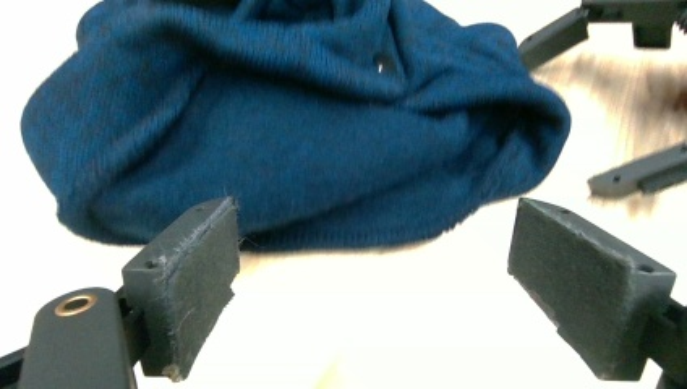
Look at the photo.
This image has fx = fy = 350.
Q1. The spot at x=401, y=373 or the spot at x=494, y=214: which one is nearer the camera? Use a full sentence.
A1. Between the spot at x=494, y=214 and the spot at x=401, y=373, the nearer to the camera turns out to be the spot at x=401, y=373.

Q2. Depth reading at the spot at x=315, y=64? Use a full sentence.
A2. Along the camera's viewing axis, the spot at x=315, y=64 is 13.8 centimetres out.

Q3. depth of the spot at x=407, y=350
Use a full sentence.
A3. The spot at x=407, y=350 has a depth from the camera of 14.4 centimetres.

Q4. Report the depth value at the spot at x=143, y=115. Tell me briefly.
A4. The spot at x=143, y=115 sits 13.0 centimetres from the camera.

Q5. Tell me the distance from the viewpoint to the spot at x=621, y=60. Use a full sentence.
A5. As far as I can tell, the spot at x=621, y=60 is 24.7 centimetres from the camera.

